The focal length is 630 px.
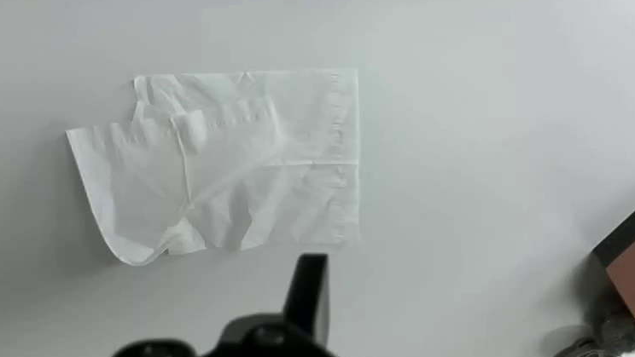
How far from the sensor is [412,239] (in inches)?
28.49

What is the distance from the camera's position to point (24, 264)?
29.31 inches

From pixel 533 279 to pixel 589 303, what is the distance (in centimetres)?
9.2

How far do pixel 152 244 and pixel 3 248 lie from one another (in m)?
0.180

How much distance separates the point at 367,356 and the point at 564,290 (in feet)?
0.887

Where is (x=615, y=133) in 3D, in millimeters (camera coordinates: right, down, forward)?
(322, -49, 650)

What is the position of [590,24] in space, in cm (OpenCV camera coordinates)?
(26.5, -15.0, 59.2)

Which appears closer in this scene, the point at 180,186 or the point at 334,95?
the point at 334,95

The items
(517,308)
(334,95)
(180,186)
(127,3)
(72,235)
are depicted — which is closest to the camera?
(127,3)

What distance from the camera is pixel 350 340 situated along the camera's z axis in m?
0.806

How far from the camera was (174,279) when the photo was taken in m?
0.756

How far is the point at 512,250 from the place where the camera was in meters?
0.731

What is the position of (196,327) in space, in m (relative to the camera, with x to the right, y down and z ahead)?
(-0.149, 0.187, 0.793)

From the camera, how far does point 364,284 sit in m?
0.758

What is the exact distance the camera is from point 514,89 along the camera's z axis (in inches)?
24.70

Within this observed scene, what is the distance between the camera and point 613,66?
0.612 m

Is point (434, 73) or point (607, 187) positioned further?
point (607, 187)

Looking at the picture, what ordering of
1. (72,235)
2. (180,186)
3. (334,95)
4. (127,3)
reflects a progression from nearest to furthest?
(127,3) → (334,95) → (180,186) → (72,235)

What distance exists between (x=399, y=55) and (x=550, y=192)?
9.49 inches

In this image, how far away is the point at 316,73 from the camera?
62.4 centimetres

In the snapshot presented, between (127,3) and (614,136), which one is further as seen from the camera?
(614,136)

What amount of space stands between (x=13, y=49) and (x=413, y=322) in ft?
1.747

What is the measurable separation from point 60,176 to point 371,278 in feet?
1.182
